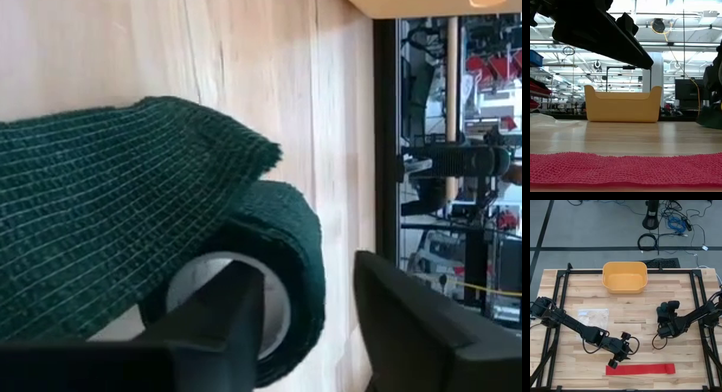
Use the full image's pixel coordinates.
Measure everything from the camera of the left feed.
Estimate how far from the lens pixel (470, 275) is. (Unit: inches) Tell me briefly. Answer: Along the camera's viewing axis, pixel (470, 275) is 100.3 inches out.
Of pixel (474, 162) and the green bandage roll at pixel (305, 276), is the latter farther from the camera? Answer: no
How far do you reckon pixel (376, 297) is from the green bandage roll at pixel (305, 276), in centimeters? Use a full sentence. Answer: The vector from pixel (376, 297) to the green bandage roll at pixel (305, 276) has a length of 1.9 centimeters.
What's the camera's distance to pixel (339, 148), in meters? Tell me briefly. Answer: The distance from the camera to pixel (339, 148) is 0.271 meters.
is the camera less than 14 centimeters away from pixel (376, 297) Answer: yes
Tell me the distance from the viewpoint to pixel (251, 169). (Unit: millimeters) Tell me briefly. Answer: The camera is separated from pixel (251, 169) by 106 millimeters.
